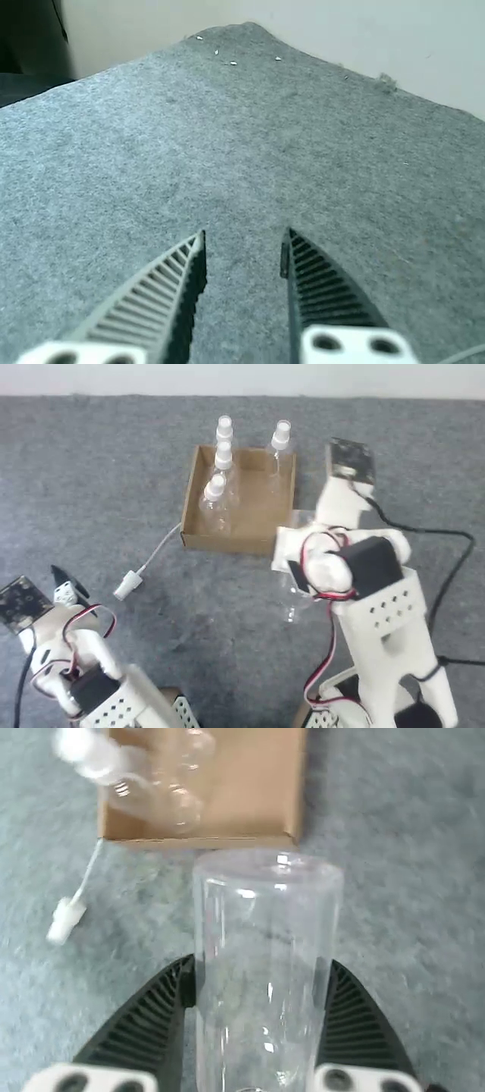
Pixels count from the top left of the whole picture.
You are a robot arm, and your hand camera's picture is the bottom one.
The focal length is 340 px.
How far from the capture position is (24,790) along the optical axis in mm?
355

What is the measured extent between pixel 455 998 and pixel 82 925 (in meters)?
0.33

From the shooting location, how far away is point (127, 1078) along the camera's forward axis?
7.4cm

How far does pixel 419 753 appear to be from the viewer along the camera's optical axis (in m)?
0.26

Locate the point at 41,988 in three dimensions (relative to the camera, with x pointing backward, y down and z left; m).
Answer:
(-0.345, 0.078, 0.210)

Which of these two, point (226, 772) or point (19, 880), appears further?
point (19, 880)

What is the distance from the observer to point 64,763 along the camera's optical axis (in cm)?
34.2

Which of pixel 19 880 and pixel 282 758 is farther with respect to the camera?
pixel 19 880

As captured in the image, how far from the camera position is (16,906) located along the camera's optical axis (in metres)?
0.35

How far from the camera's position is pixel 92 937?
1.085 feet

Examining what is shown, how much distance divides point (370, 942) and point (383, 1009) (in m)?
0.05

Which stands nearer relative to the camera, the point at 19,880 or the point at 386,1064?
the point at 386,1064

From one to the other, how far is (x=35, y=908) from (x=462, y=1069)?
0.40 m

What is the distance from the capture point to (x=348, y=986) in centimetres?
11.1

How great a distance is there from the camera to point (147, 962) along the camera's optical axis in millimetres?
316

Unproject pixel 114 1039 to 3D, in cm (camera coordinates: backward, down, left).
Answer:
(-8.7, 3.2, 3.4)

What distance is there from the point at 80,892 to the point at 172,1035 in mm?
286

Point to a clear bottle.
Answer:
(265, 911)
